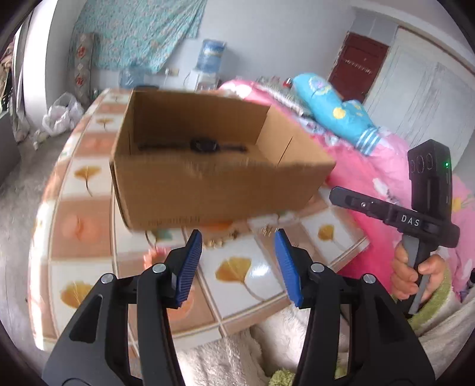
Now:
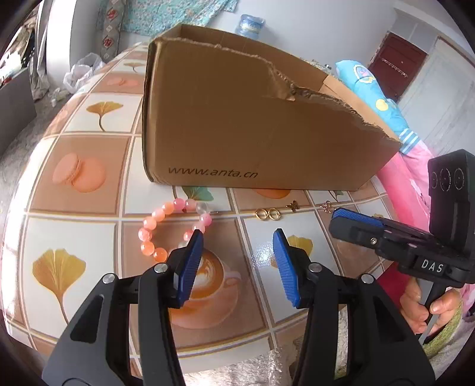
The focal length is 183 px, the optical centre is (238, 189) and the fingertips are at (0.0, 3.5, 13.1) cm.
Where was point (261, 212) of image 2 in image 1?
[208, 242]
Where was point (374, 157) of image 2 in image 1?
[304, 182]
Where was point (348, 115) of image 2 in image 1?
[257, 168]
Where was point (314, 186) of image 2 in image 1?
[255, 214]
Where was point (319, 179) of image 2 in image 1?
[256, 209]
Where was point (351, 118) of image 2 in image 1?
[261, 169]
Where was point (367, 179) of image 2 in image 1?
[311, 195]
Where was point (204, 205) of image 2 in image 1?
[166, 244]
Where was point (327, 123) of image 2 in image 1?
[239, 180]
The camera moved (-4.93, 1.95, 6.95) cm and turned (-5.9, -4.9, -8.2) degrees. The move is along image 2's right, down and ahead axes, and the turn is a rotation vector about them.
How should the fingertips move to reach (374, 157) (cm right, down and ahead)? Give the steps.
Match in image 1: (304, 182)
Lens distortion: too large to triangulate
Depth ≈ 18.1 cm
Right of the camera ≈ 17.1 cm
Down from the camera ≈ -3.9 cm
Offset = (right, down, depth) - fingertips = (17.1, -3.9, 18.1) - (0.0, 3.5, 13.1) = (17.1, -7.4, 5.0) cm
Between the fingers? no
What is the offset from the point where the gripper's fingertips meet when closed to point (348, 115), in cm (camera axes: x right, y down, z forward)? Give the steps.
Match in image 1: (257, 168)
Lens distortion: too large to triangulate
Depth ≈ 11.8 cm
Right of the camera ≈ 8.7 cm
Down from the camera ≈ -5.8 cm
Offset = (right, down, depth) - fingertips = (8.7, -5.8, 11.8) - (0.0, 3.5, 13.1) = (8.7, -9.3, -1.3) cm
Between the fingers? no
